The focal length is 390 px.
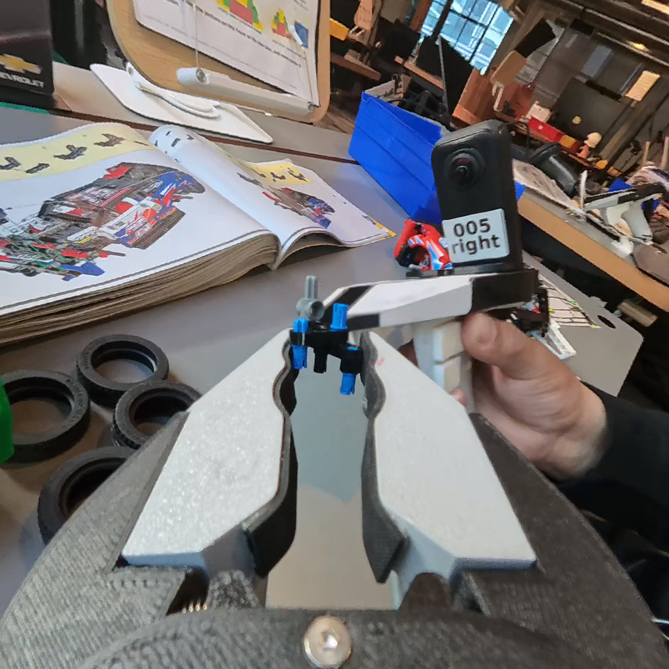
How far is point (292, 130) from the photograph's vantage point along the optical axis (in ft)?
2.576

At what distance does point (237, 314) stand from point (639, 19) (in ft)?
25.100

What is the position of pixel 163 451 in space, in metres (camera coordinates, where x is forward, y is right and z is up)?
(0.081, -0.037, -0.026)

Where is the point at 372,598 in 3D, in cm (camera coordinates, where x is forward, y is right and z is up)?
(17.0, 1.8, -12.6)

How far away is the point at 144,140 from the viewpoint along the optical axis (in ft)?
1.206

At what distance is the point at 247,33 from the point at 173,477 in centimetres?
60.2

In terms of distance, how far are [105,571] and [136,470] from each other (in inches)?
0.84

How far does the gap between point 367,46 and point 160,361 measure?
581.7cm

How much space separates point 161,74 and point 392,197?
394mm

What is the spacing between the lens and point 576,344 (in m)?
0.534

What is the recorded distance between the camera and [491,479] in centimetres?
7.5

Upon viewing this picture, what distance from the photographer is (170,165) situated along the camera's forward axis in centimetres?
34.6

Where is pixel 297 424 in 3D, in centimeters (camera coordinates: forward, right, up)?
(23.3, -2.2, -5.8)

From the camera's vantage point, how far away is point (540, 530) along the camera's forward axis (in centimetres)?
6.4

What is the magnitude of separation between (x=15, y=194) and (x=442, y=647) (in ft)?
1.131

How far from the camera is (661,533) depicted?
26.3cm

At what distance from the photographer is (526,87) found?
4007 millimetres

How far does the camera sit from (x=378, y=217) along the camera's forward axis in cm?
59.9
